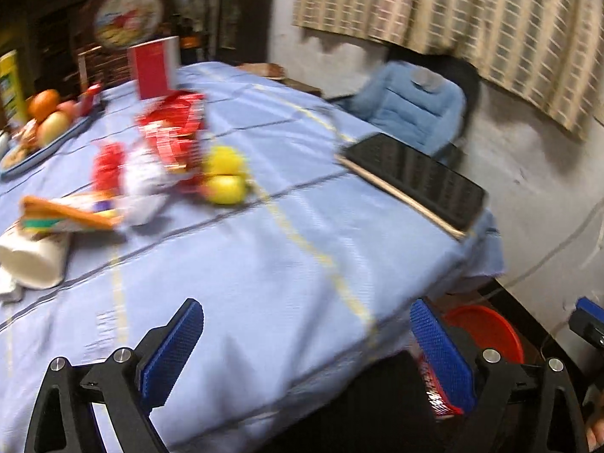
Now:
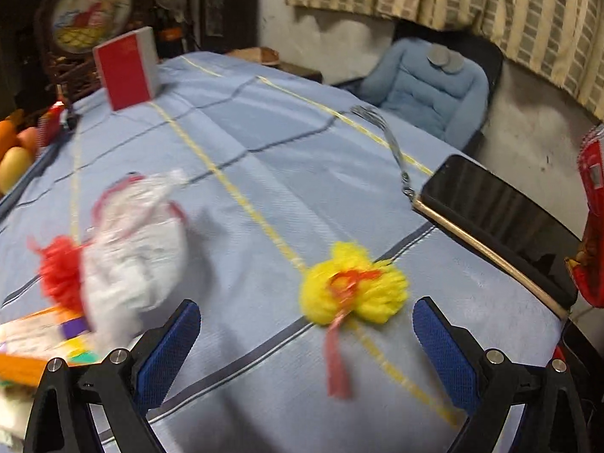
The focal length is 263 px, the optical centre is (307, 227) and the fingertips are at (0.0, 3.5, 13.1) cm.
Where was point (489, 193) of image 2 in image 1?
[404, 157]
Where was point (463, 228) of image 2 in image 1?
[370, 172]
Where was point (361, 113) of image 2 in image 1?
[320, 111]
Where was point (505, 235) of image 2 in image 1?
[413, 182]
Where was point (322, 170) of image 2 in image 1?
[282, 141]
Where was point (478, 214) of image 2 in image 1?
[391, 168]
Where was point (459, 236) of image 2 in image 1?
[367, 178]
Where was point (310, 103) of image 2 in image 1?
[286, 103]
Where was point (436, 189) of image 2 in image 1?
[358, 151]
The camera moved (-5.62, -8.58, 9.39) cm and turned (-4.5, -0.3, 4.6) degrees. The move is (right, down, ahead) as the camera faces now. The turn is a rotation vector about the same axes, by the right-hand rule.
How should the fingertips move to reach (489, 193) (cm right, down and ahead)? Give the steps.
Same point in image 1: (404, 157)
Lens distortion: too large to triangulate
Estimated depth ≈ 18.0 cm
Right of the camera ≈ 15.3 cm
Down from the camera ≈ -2.8 cm
Offset = (right, down, depth) - fingertips = (15.3, -2.8, 18.0) - (0.0, 3.5, 13.1) = (15.3, -6.3, 4.9) cm
Between the fingers? no
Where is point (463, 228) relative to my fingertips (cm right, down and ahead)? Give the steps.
Same point in image 1: (370, 172)
Lens distortion: too large to triangulate
Estimated depth ≈ 17.2 cm
Right of the camera ≈ 11.7 cm
Down from the camera ≈ 0.1 cm
Offset = (right, down, depth) - fingertips = (11.7, 0.1, 17.2) - (0.0, 3.5, 13.1) = (11.7, -3.4, 4.1) cm
Between the fingers? no
